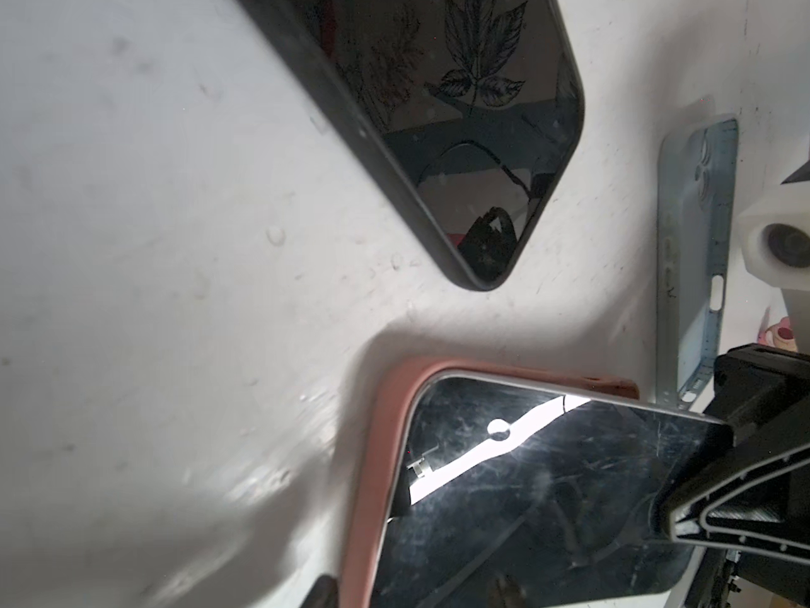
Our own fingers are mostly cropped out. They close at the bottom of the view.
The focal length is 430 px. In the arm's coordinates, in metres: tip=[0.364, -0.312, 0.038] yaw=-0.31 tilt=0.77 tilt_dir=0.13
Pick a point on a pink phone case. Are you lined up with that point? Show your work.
Pink phone case: pixel (413, 372)
Spot straight below the gripper: (375, 568)
Gap right in the image ≈ 0.012 m
Gap up in the image ≈ 0.044 m
Image right, in the arm's axes = (cos(yaw), sin(yaw)) = (cos(-0.31), sin(-0.31)) = (0.952, -0.305)
Image up, in the arm's axes = (-sin(yaw), cos(yaw)) = (0.305, 0.952)
Move = gap right × image right + gap up × image up = 0.012 × (0.952, -0.305) + 0.044 × (0.305, 0.952) = (0.025, 0.038) m
New position = tip + move = (0.364, -0.312) + (0.025, 0.038) = (0.389, -0.274) m
Distance to move = √(0.025² + 0.038²) = 0.045 m
Lined up (within 0.02 m)? 0.045 ≥ 0.02, so no
